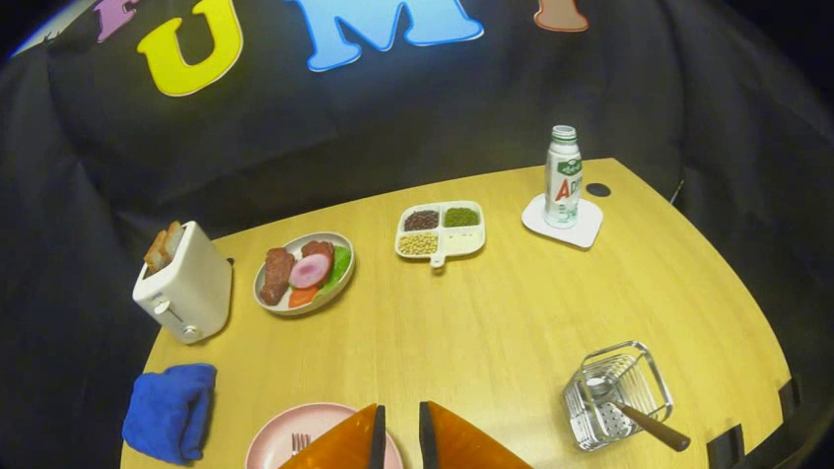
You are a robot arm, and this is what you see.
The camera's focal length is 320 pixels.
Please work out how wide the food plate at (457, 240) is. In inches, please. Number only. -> 6.4
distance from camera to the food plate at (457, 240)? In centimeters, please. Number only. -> 53.9
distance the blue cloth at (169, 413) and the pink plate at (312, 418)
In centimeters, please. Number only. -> 21.4
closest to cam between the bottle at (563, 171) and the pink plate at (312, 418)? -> pink plate
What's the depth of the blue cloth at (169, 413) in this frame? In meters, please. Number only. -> 0.300
